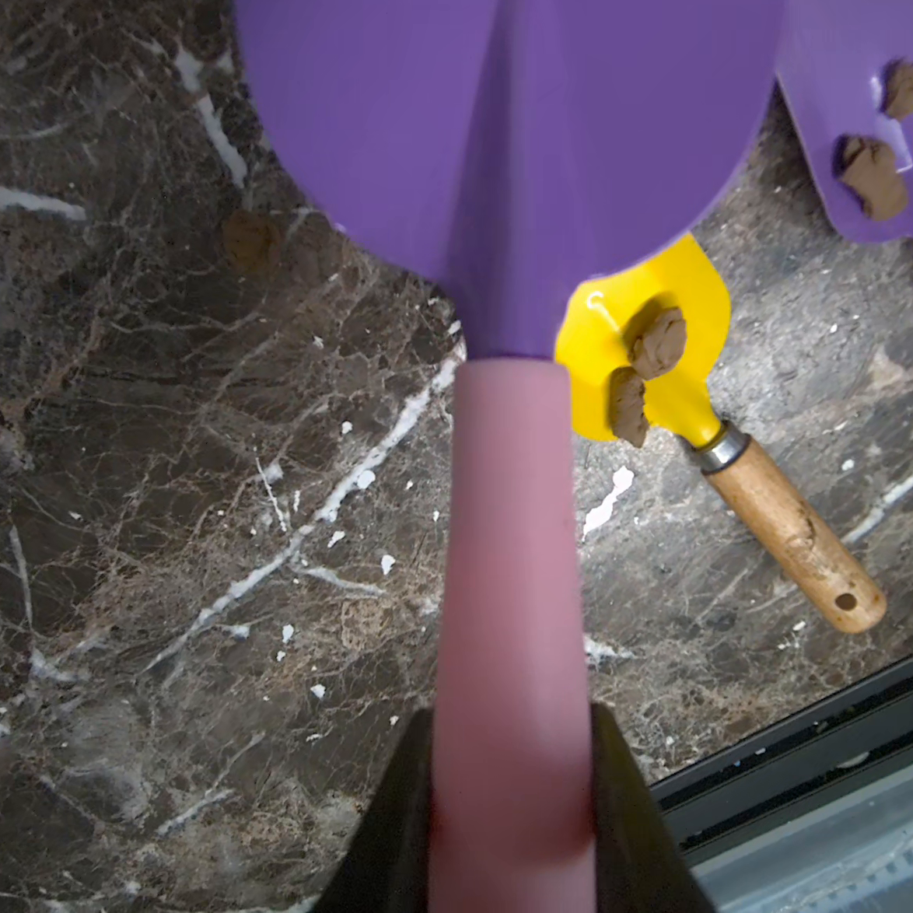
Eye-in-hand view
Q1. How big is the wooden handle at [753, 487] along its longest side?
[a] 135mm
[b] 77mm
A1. b

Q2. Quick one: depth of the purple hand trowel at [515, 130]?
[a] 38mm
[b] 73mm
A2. b

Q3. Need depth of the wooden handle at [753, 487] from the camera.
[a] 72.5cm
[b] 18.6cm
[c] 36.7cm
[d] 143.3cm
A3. b

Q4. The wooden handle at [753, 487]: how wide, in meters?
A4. 0.020m

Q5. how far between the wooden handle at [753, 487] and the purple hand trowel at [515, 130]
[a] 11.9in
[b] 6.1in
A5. b

